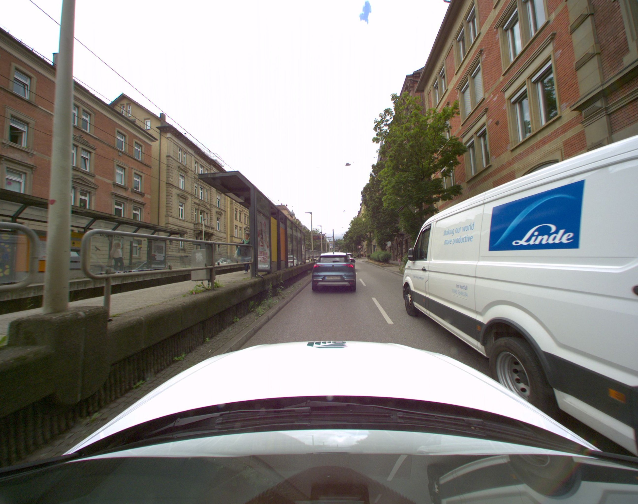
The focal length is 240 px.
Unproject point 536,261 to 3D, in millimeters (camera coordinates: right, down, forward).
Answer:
(1863, 92, 2083)

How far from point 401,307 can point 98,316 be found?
6198 mm

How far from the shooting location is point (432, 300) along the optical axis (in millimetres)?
4290

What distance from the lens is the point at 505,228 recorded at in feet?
8.17

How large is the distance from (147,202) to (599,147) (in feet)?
107

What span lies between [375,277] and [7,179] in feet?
79.1

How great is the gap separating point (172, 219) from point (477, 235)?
1352 inches

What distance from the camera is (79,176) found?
2211mm

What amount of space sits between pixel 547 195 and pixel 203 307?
4.29m

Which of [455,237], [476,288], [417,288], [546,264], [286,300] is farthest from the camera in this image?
[286,300]

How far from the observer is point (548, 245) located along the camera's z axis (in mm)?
1973

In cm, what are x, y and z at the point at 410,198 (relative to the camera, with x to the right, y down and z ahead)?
(473, -279, 1292)

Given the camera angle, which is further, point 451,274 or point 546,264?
point 451,274

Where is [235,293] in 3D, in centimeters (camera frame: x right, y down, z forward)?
(-176, 85, 478)

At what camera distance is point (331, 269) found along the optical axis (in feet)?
28.5

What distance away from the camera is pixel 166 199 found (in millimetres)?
29323

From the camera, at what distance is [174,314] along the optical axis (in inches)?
119

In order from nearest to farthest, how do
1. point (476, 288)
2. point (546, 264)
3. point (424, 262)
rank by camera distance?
point (546, 264) → point (476, 288) → point (424, 262)

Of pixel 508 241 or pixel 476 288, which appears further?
pixel 476 288

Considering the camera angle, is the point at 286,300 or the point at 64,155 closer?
the point at 64,155

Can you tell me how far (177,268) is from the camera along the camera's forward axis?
346cm

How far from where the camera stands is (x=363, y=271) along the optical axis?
19116mm

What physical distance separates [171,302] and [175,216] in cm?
3233
